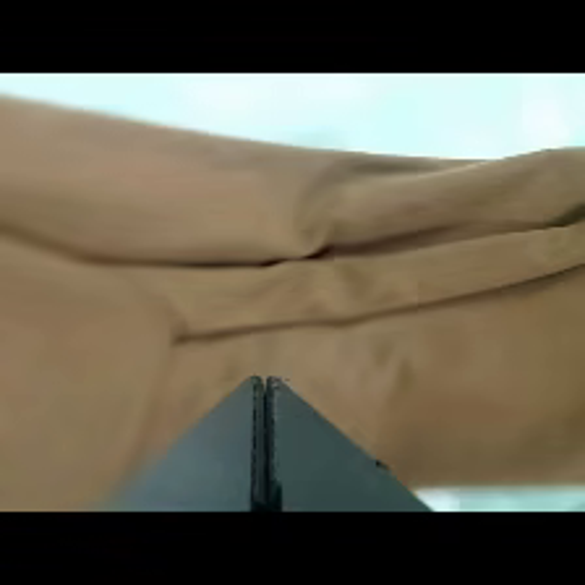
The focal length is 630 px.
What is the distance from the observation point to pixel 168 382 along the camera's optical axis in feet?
1.015

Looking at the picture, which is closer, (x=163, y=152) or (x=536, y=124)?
(x=163, y=152)

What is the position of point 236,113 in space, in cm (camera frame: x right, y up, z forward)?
(-1.9, 9.8, 32.3)

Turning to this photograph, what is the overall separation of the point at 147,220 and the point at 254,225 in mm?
55

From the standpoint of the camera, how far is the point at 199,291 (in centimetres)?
31.7

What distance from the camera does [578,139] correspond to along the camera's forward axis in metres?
0.446

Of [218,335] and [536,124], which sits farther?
[536,124]

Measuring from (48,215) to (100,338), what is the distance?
0.062 metres

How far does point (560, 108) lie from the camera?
0.437m

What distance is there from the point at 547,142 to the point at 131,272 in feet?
0.989

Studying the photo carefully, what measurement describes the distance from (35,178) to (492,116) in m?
0.286

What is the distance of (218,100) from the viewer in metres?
0.318

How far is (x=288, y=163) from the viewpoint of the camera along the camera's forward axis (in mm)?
333

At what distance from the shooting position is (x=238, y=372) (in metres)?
0.325

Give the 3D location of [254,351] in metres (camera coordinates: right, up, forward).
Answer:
(-0.009, -0.025, 0.329)

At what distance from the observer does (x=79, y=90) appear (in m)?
0.288

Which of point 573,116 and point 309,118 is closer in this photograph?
point 309,118

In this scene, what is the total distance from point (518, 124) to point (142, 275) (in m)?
0.274

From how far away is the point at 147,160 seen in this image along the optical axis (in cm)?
30.1

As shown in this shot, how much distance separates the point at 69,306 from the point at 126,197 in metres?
0.058

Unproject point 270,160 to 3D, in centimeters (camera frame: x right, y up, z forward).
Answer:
(-0.1, 7.5, 32.9)
